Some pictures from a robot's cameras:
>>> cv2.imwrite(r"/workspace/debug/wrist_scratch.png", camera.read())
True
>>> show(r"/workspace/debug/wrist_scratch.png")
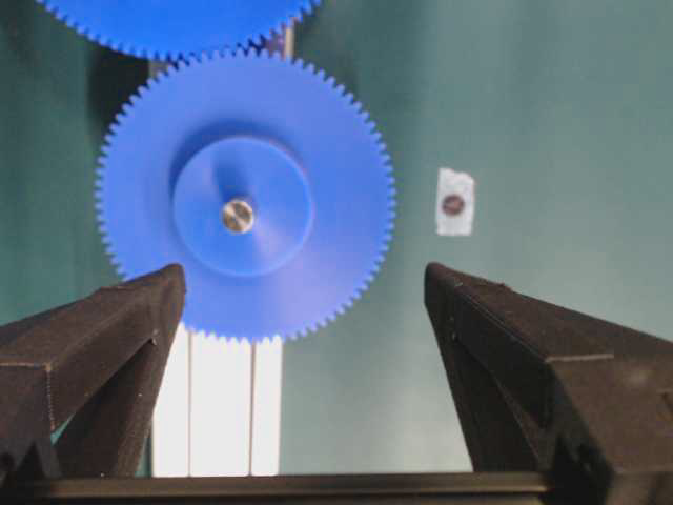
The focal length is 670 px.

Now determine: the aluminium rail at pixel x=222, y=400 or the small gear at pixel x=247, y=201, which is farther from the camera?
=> The aluminium rail is more distant.
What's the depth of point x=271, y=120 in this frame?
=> Maybe 270 mm.
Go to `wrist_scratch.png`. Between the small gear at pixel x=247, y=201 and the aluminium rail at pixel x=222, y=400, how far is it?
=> It's about 123 mm.
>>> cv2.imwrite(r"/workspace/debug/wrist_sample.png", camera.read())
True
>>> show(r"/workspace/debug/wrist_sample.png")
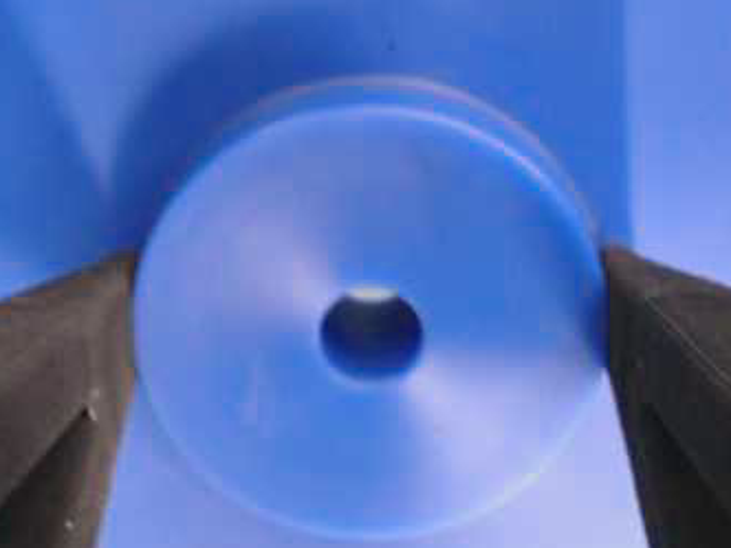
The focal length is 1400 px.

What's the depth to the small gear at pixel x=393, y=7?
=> It's 159 mm away.
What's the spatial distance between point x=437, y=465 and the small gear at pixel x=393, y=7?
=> Around 52 mm.
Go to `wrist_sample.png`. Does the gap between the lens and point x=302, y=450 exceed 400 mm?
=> no
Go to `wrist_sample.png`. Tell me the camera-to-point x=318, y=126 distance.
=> 147 mm, roughly.
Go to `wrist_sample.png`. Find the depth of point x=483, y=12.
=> Approximately 159 mm.
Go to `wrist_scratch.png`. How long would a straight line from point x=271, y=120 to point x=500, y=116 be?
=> roughly 119 mm
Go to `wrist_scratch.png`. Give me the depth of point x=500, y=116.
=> 323 mm.
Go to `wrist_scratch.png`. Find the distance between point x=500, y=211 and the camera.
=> Maybe 333 mm.
